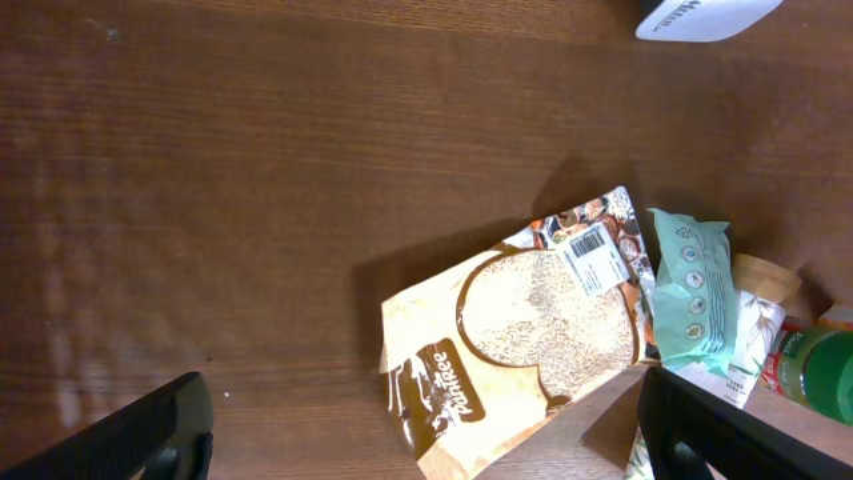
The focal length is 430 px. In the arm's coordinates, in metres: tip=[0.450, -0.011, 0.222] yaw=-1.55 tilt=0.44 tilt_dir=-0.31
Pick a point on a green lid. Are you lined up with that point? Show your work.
Green lid: at (828, 379)
Spot straight below the gripper: (378, 274)
Offset right in the picture ≈ 0.310 m
Offset up in the picture ≈ -0.068 m
Picture right, in the arm's axes = (cos(yaw), sin(yaw)) = (cos(-1.55), sin(-1.55)) = (0.021, -1.000)
Picture up, in the arm's axes = (-sin(yaw), cos(yaw)) = (1.000, 0.021)
Move = offset right × picture right + offset up × picture up = 0.310 × (0.021, -1.000) + (-0.068) × (1.000, 0.021) = (-0.061, -0.311) m
New position = tip + move = (0.450, -0.011) + (-0.061, -0.311) = (0.389, -0.322) m
Length of the move = √((-0.061)² + (-0.311)²) = 0.317 m
Lined up (within 0.02 m)? 0.317 ≥ 0.02, so no
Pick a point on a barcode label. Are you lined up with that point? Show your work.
Barcode label: at (591, 254)
Spot straight below the gripper: (378, 274)
Offset right in the picture ≈ 0.161 m
Offset up in the picture ≈ 0.016 m
Picture right, in the arm's axes = (cos(yaw), sin(yaw)) = (cos(-1.55), sin(-1.55)) = (0.021, -1.000)
Picture up, in the arm's axes = (-sin(yaw), cos(yaw)) = (1.000, 0.021)
Move = offset right × picture right + offset up × picture up = 0.161 × (0.021, -1.000) + 0.016 × (1.000, 0.021) = (0.019, -0.161) m
New position = tip + move = (0.450, -0.011) + (0.019, -0.161) = (0.469, -0.172) m
Length of the move = √(0.019² + (-0.161)²) = 0.162 m
Lined up (within 0.02 m)? 0.162 ≥ 0.02, so no
